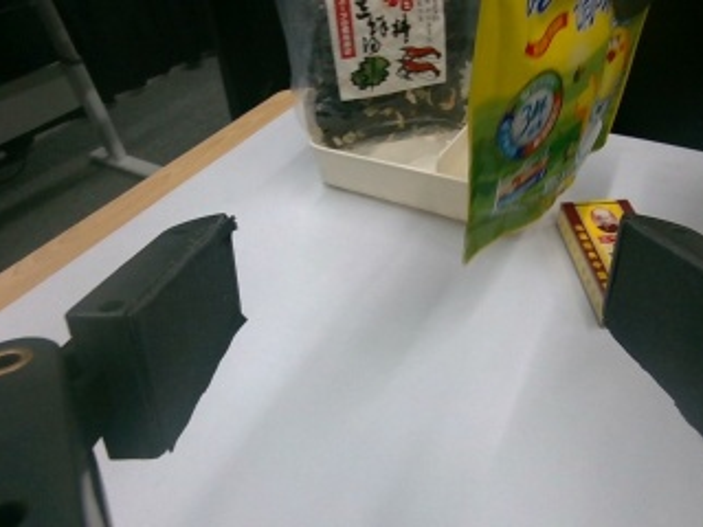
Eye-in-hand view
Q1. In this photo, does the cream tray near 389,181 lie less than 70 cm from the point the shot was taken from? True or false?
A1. True

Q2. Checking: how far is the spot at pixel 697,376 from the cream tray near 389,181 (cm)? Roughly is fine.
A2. 37 cm

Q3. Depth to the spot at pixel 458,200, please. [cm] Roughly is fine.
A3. 40 cm

